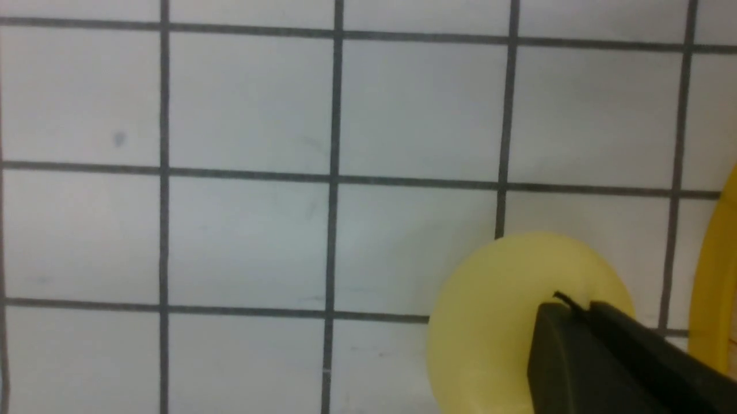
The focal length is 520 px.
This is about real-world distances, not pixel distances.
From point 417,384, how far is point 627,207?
0.077 metres

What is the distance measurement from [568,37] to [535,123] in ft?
0.081

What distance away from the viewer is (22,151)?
147 mm

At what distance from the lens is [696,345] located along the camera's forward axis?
14.6 cm

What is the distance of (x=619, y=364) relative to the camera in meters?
0.093

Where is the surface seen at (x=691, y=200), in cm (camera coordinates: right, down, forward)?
(8.9, -0.4, 14.4)

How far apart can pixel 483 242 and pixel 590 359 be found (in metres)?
0.060

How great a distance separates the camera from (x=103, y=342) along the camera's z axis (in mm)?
151

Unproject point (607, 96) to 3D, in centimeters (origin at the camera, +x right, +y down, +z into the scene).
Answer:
(6.4, -3.2, 14.3)

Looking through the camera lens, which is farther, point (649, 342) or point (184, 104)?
point (184, 104)

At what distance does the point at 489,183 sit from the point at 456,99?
0.025 meters

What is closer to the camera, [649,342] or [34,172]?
[649,342]

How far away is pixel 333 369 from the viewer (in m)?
0.150

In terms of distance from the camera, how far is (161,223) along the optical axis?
0.485ft

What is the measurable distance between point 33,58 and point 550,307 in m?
0.150

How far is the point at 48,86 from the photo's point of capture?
0.476 feet

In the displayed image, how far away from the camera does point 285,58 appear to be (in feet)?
0.470

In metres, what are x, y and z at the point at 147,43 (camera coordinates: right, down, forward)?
(-0.062, -0.047, 0.144)

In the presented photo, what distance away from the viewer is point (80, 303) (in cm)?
15.0

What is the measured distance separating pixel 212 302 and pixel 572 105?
115mm
